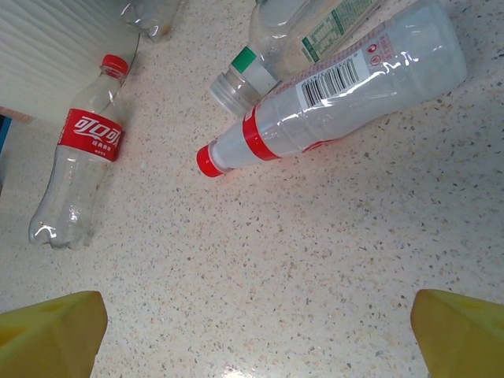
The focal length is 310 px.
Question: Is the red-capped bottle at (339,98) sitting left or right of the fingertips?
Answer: That's right.

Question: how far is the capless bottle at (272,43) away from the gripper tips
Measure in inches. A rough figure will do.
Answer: The capless bottle at (272,43) is 8 inches away.

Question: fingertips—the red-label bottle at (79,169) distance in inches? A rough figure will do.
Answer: 13 inches, roughly.

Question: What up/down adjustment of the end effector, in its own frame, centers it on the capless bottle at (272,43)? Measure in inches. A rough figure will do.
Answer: It's 3 inches up.

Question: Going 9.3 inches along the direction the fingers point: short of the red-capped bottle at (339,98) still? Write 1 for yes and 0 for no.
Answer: 0

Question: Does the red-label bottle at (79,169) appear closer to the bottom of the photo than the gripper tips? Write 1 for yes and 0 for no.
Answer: 0.

